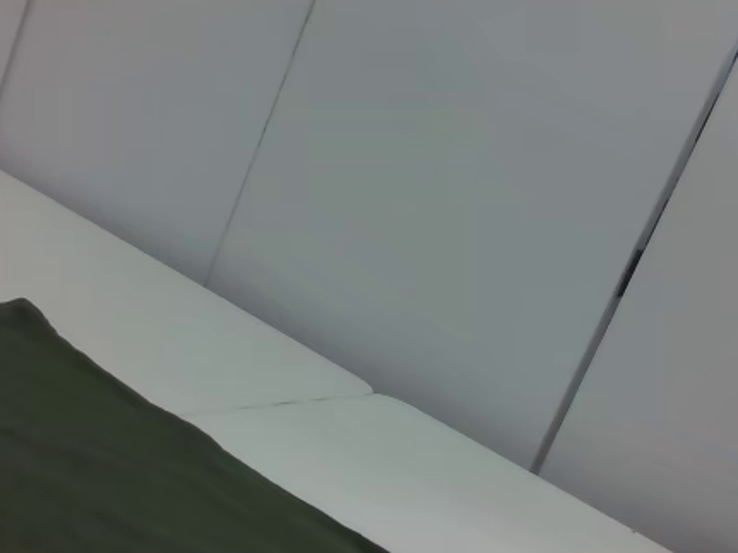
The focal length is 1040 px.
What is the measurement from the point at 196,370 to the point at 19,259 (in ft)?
0.66

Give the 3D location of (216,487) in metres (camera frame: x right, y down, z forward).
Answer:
(-0.084, 0.117, 0.572)

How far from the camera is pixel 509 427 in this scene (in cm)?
93.7

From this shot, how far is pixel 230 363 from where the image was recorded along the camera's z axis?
2.713ft

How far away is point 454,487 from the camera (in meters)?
0.76

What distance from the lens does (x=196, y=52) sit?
3.533 feet

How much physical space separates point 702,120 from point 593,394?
24.2cm

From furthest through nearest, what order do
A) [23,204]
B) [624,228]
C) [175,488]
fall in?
1. [23,204]
2. [624,228]
3. [175,488]

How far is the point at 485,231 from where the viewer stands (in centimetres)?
94.6

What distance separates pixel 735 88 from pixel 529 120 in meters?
0.17

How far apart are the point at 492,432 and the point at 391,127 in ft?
0.97

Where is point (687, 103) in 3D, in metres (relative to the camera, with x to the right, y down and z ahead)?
(0.256, -0.140, 0.873)

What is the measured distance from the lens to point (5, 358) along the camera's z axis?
0.62 m

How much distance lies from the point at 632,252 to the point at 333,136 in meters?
0.30

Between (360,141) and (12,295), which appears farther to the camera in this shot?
(360,141)

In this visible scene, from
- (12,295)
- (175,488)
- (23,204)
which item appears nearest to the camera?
(175,488)

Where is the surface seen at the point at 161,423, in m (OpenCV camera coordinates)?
(-0.126, 0.090, 0.625)

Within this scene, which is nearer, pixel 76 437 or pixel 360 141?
pixel 76 437

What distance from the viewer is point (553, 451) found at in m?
0.92

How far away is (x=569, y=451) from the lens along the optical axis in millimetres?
915

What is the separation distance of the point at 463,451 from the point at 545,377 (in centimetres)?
11.1

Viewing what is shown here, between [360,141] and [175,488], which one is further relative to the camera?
[360,141]

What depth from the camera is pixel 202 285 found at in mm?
1080
